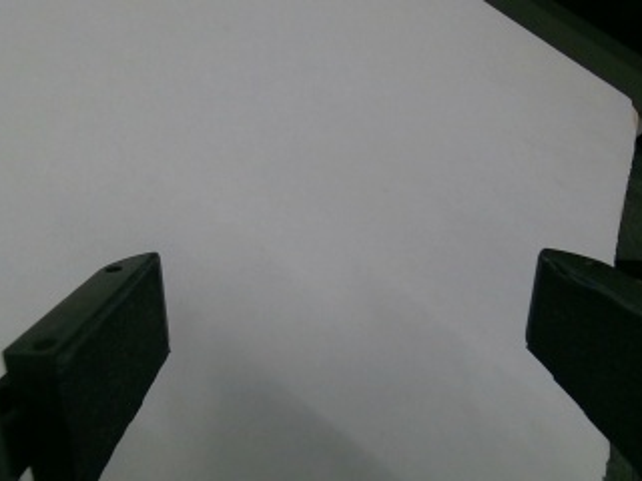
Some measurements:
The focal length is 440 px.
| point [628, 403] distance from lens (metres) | 0.070 |
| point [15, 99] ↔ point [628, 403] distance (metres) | 0.203 |
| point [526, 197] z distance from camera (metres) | 0.244 |
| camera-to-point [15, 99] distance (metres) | 0.159 |
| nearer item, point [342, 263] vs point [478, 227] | point [342, 263] |
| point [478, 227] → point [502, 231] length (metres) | 0.015 |
